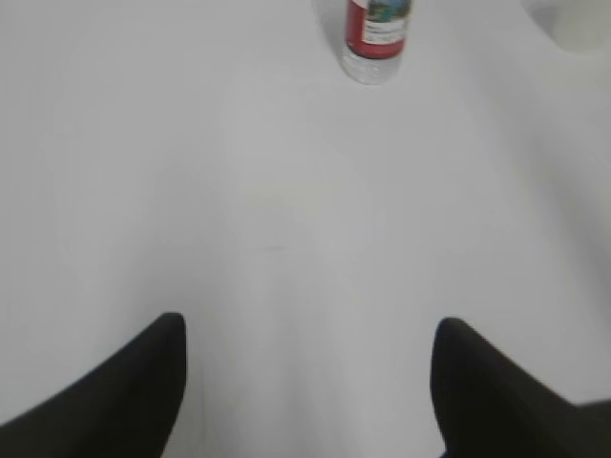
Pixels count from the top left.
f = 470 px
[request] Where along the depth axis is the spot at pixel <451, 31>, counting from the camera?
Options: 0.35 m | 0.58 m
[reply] 0.58 m
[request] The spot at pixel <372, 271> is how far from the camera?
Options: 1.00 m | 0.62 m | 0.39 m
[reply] 0.39 m
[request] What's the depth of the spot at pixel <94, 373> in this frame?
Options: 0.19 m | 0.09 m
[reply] 0.09 m
